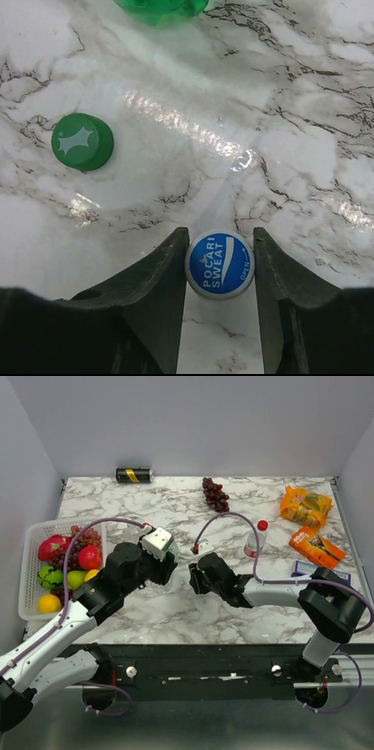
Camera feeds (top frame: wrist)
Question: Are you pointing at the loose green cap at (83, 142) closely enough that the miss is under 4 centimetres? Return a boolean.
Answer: False

